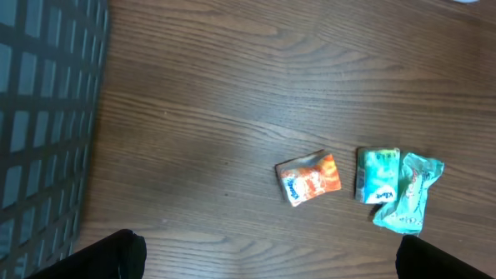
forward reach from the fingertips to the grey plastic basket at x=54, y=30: 13.5cm
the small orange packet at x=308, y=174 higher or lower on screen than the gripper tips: Higher
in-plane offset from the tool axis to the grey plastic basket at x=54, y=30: Left 15.0cm, up 6.5cm
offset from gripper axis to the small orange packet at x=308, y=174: Right 5.1cm, down 10.5cm
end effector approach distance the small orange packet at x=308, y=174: 22.2cm
